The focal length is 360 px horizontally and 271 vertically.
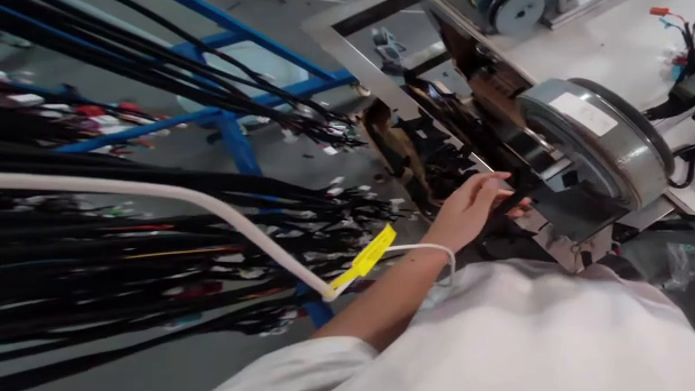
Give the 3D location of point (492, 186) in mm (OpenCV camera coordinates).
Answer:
(139, -11, 401)

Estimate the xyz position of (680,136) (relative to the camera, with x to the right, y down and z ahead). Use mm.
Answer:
(420, -107, 372)

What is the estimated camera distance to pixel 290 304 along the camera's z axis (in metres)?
1.10

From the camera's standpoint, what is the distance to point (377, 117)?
3.764 ft

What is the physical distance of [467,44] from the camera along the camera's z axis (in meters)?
0.73

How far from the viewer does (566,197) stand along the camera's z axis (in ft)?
4.06

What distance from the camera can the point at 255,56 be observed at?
1758 mm

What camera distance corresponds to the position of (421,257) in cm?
40.8

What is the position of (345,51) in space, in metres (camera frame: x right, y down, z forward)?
(-0.010, -0.309, 0.683)

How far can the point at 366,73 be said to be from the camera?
2.148 feet

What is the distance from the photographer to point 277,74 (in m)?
1.79

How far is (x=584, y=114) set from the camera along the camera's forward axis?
0.28 metres

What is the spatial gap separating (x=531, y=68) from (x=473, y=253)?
15.22 inches
